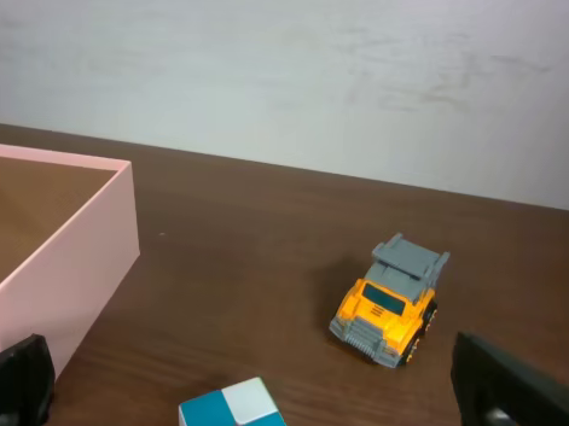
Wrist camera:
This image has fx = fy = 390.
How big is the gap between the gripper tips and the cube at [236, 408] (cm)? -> It's 14 cm.
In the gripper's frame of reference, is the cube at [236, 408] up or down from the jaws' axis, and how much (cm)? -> It's 11 cm down in the gripper's frame.
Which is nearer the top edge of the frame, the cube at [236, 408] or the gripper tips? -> The gripper tips are nearer the top of the frame than the cube at [236, 408].
